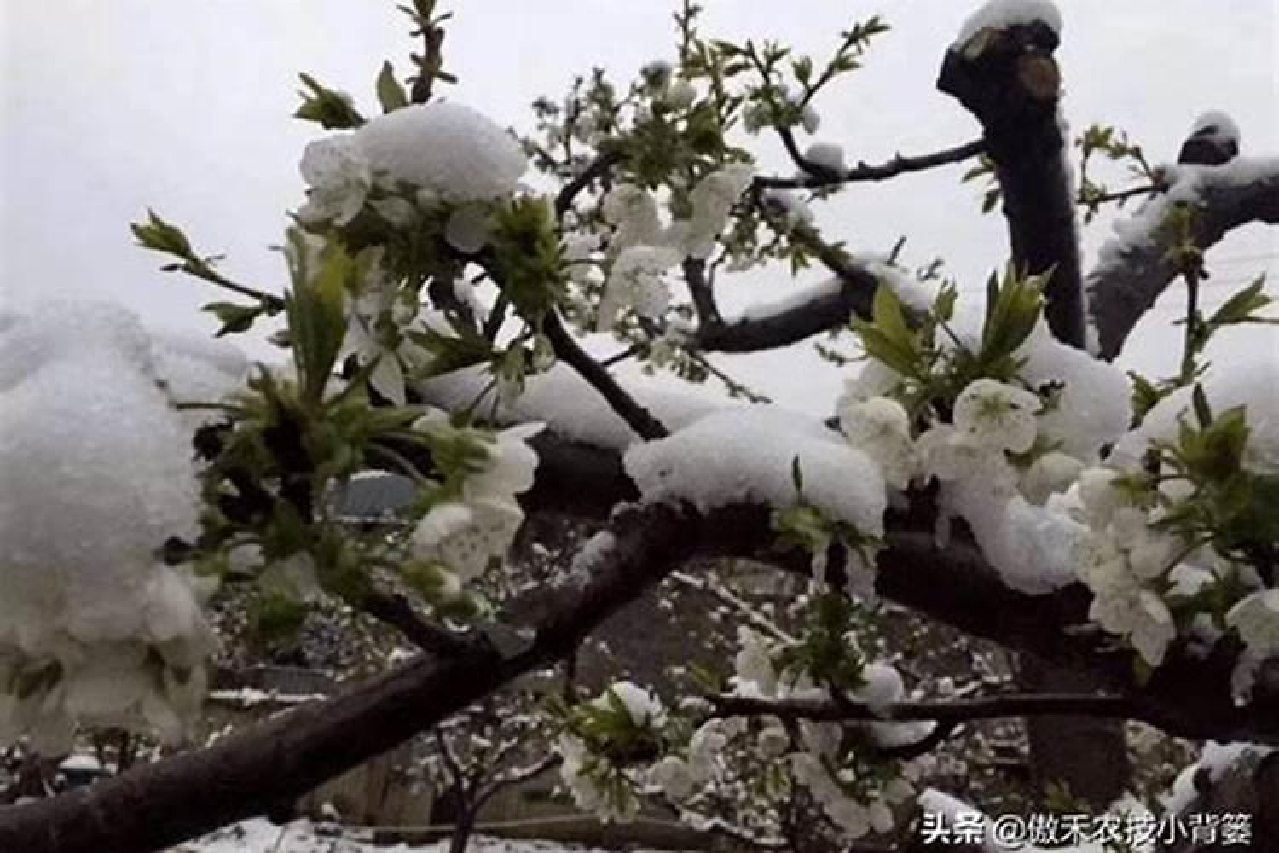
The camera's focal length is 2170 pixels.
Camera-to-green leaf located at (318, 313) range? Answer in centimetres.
65.7 cm
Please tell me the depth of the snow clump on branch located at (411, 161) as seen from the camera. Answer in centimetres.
79.3 cm
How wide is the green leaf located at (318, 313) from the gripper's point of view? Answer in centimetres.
1.8 cm
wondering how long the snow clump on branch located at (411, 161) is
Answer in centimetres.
8.0 cm
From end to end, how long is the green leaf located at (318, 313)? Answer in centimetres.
4.8 cm
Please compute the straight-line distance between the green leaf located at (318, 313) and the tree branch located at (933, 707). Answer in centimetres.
52.3 cm
